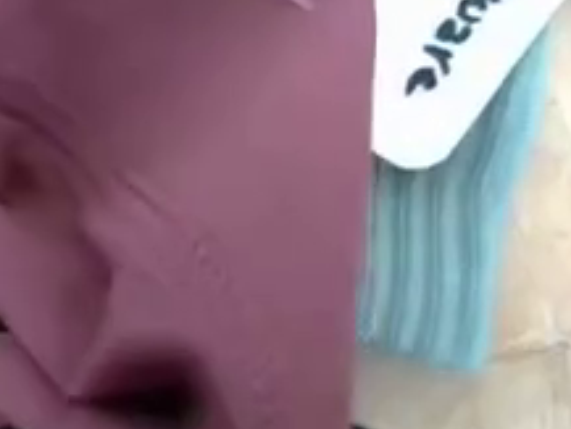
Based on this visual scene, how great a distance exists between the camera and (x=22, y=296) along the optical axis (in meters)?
0.087

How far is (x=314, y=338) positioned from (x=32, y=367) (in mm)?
30

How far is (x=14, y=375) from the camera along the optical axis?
0.087 metres

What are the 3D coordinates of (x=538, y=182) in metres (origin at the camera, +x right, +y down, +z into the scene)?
(0.034, -0.004, 0.133)

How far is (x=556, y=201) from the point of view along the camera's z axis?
0.133m

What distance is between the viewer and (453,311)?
12.8 centimetres

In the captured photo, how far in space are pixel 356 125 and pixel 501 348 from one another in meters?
0.056

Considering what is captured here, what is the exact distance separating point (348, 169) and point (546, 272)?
54 millimetres

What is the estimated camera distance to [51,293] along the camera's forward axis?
3.42 inches

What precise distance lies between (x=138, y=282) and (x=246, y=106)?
21 mm

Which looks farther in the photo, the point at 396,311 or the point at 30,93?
the point at 396,311

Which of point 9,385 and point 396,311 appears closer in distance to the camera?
point 9,385

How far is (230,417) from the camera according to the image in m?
0.082

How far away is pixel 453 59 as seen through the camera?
0.123 metres

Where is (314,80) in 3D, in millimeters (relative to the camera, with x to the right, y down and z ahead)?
(2, -14, 93)

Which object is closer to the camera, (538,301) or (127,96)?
(127,96)

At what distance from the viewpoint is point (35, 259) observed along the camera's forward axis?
0.087 metres

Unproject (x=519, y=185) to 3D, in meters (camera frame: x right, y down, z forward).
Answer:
(0.032, -0.004, 0.131)

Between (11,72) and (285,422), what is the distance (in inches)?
1.79

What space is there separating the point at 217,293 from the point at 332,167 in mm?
18

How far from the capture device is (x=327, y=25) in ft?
0.313
